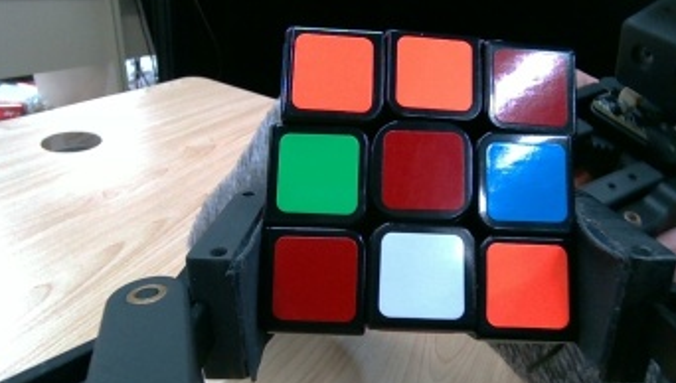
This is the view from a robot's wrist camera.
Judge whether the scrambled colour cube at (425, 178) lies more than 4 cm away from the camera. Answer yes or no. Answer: yes
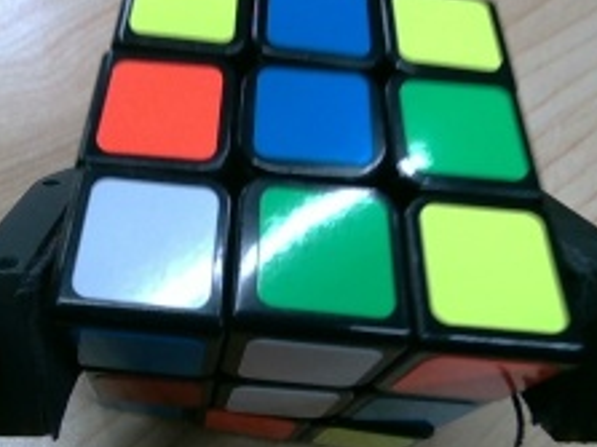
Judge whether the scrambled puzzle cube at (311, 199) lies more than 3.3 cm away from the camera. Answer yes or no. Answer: yes
